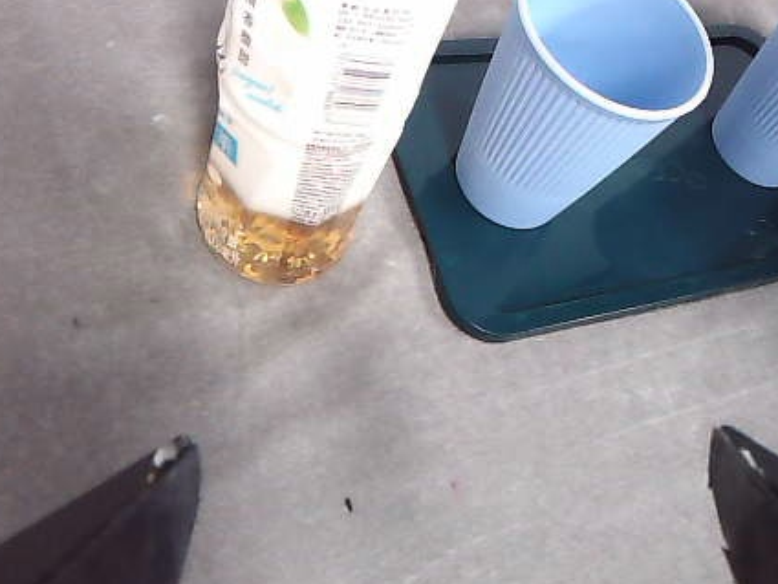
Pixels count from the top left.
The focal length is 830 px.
Would the gripper fingertips undershoot the label located at [323, 54] given a forward move of 29 centimetres?
A) Yes
B) No
-> B
As seen in the frame, on which horizontal side of the tray located at [672, 229] are the fingertips?
A) left
B) right
-> A
Direction check: does moving the tray located at [672, 229] to the label located at [323, 54] mean going left or right in the image?
A) right
B) left
-> B
hey, quick one: if someone slid the tray located at [672, 229] over to the label located at [323, 54], would it be getting closer to the camera or farther from it?
A) farther
B) closer
-> B
